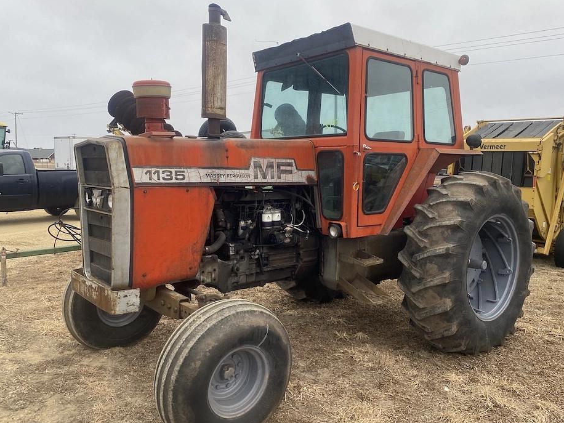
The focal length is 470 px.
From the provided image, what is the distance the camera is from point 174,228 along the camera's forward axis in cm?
303

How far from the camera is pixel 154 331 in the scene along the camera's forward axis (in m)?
4.32

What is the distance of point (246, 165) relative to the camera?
329cm

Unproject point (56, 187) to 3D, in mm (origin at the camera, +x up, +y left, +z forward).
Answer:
(568, 5286, 11166)

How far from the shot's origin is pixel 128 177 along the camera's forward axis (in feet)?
9.20

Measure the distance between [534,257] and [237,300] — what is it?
6597mm

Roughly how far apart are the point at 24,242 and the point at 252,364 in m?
7.31

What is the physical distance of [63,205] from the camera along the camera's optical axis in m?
11.6

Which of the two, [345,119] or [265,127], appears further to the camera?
[265,127]

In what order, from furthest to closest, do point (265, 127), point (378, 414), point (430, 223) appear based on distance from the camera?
point (265, 127)
point (430, 223)
point (378, 414)

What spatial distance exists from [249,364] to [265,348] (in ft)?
0.59

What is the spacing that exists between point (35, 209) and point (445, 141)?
988 cm

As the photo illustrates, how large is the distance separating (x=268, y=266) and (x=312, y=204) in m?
0.61

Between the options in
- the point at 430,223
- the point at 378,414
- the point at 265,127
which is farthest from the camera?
the point at 265,127

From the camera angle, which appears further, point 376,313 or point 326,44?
point 376,313

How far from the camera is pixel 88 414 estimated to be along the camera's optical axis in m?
2.99

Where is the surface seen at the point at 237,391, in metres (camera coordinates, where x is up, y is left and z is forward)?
(-1.09, 0.27, 2.88)

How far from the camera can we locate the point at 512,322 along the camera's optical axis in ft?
13.2

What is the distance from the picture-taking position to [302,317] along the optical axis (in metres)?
4.72

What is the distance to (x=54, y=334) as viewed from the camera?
426 cm

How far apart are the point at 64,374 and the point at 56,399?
1.22 feet

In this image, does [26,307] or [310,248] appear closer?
[310,248]

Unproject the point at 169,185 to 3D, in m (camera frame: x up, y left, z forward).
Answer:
(0.17, 0.71, 2.96)
